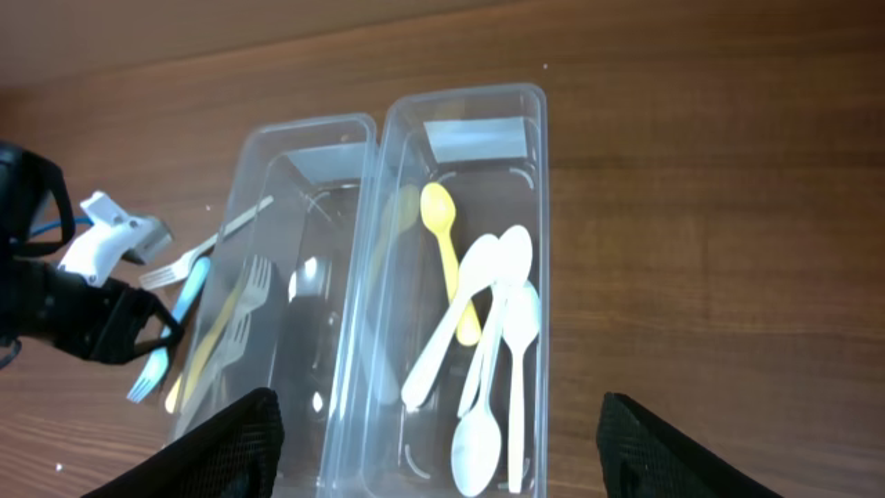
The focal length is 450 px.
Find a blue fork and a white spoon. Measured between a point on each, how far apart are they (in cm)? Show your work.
Blue fork: at (152, 378), depth ≈ 45.4 cm
White spoon: at (477, 274), depth ≈ 38.5 cm
Gap in the image plane ≈ 34.3 cm
Depth gap = 45.4 - 38.5 = 6.9 cm
Distance = √(gap in the image plane² + depth gap²) = √(34.3² + 6.9²) = 35.0 cm
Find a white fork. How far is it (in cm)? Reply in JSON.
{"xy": [173, 271], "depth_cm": 50.3}
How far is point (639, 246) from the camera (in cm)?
38.0
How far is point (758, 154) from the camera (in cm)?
38.3
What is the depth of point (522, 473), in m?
0.330
